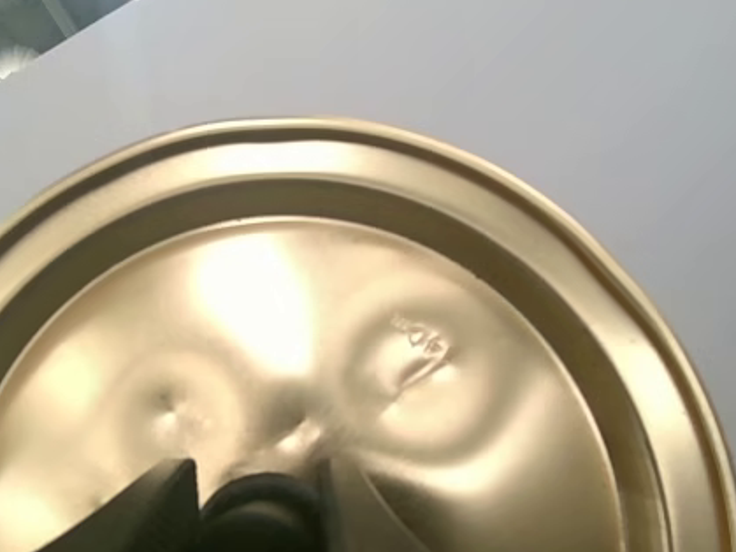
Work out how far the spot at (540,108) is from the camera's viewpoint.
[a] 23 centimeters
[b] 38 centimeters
[b] 38 centimeters
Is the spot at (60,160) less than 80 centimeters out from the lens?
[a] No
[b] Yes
[b] Yes
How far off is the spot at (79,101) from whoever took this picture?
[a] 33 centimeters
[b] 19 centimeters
[a] 33 centimeters
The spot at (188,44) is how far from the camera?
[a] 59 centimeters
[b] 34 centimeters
[b] 34 centimeters
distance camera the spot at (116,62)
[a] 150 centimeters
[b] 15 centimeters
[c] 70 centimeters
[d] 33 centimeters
[d] 33 centimeters
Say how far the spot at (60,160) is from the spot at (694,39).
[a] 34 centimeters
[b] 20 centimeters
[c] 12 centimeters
[a] 34 centimeters
